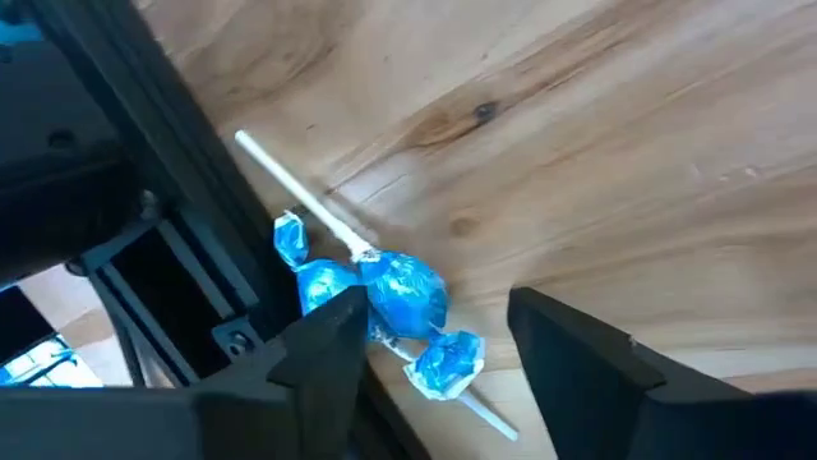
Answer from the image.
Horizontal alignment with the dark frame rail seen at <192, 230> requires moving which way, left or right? left
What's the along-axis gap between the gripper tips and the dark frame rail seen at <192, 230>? 12 millimetres
